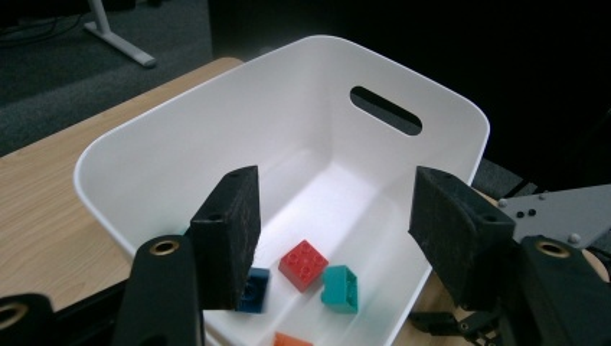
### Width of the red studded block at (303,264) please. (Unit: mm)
33mm

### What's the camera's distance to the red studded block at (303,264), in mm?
269mm

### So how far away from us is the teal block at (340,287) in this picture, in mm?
254mm

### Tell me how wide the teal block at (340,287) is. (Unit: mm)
28mm

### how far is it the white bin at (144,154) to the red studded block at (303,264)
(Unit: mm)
152mm

